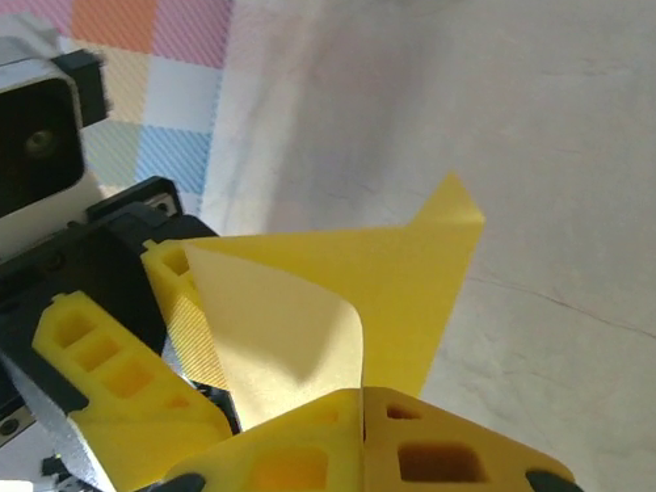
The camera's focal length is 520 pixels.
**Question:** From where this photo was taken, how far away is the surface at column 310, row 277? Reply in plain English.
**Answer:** Depth: 123 millimetres.

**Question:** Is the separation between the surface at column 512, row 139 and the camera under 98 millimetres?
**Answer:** no

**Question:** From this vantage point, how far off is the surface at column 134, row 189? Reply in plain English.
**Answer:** Close to 207 millimetres.

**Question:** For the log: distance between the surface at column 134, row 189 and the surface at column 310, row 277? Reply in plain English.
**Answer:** approx 115 millimetres

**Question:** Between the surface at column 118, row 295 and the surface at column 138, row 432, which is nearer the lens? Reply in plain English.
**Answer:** Closer: the surface at column 138, row 432

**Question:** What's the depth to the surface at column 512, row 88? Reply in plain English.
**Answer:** Looks like 203 millimetres.

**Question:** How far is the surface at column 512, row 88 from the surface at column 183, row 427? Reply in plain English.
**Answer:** I get 171 millimetres.

